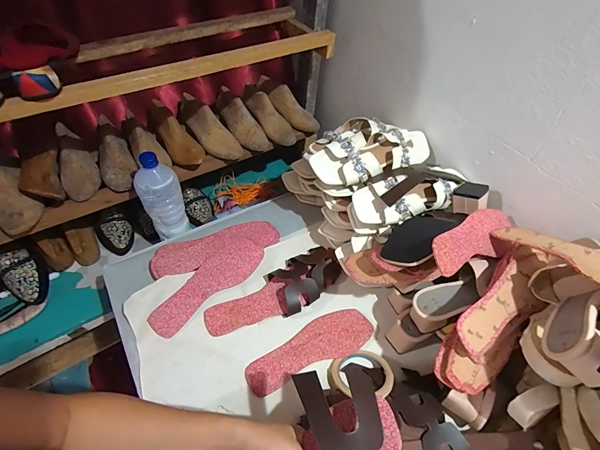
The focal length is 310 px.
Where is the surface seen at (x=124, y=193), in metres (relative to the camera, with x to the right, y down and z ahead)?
(-0.395, -0.070, 0.703)

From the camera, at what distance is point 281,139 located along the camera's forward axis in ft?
2.753

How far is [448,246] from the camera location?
0.455m

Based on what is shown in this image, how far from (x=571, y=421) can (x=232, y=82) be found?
3.423 ft

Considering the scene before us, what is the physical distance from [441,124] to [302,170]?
1.014ft

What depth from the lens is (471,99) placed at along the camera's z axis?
582 mm

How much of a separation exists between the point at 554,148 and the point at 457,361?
0.362m

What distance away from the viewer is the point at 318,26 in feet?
2.560

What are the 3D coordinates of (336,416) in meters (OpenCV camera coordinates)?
(0.044, 0.232, 0.380)

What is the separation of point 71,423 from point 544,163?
0.728 metres

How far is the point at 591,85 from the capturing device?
430mm

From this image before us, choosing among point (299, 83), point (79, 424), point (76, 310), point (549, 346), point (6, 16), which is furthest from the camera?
point (299, 83)

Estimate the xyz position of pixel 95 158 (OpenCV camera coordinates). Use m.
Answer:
(-0.533, -0.174, 0.817)

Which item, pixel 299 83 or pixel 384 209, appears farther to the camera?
pixel 299 83

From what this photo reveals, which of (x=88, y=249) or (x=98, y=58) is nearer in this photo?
(x=98, y=58)

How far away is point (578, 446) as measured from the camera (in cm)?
37.5

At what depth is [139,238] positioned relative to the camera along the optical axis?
2.857ft

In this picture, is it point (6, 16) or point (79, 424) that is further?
point (6, 16)

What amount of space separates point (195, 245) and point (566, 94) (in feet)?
2.247

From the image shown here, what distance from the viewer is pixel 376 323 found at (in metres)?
0.610

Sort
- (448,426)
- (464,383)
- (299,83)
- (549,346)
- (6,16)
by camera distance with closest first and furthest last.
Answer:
(549,346), (464,383), (448,426), (6,16), (299,83)

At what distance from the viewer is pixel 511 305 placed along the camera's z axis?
1.513 feet

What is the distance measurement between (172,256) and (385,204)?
16.95 inches
